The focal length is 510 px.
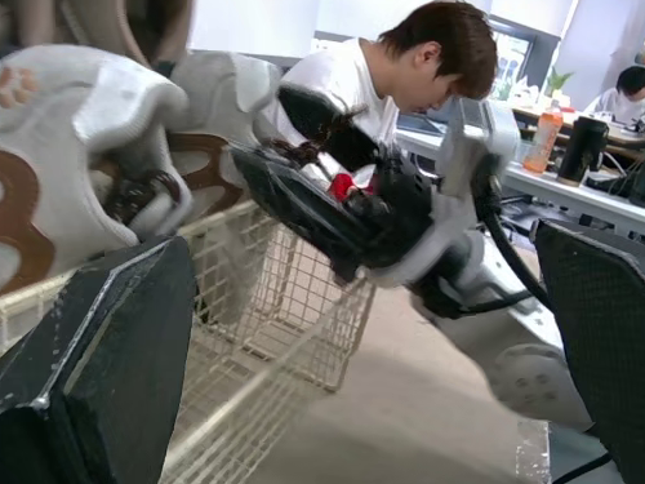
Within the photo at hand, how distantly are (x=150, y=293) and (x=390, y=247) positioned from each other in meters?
0.189

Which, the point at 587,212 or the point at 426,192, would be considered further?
the point at 587,212

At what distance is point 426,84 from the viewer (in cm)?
105.0

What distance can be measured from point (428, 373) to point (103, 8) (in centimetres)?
31.5

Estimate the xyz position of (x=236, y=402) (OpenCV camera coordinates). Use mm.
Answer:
(-41, 76, 247)

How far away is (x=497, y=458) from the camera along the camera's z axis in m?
0.317

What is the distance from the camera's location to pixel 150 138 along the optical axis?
198mm

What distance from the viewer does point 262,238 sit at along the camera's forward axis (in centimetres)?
32.3

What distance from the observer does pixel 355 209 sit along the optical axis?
247 mm

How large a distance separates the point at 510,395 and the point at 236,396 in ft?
0.560

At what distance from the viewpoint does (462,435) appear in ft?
1.080

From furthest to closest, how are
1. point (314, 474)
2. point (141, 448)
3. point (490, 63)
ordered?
point (490, 63) > point (314, 474) > point (141, 448)

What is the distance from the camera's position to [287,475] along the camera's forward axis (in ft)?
0.919

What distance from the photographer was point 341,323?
0.364m

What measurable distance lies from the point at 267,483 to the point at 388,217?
6.02 inches

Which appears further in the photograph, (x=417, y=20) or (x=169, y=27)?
(x=417, y=20)

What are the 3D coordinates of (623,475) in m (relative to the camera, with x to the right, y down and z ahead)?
(0.043, 0.033, 0.075)

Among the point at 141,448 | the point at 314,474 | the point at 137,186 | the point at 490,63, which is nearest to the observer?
the point at 141,448

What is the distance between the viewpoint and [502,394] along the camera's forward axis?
0.321 metres

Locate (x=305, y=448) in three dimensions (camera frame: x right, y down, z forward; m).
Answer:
(-0.010, 0.118, 0.299)

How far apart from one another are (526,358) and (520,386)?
0.076ft

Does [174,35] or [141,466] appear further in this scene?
[174,35]

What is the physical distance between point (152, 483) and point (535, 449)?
311 mm
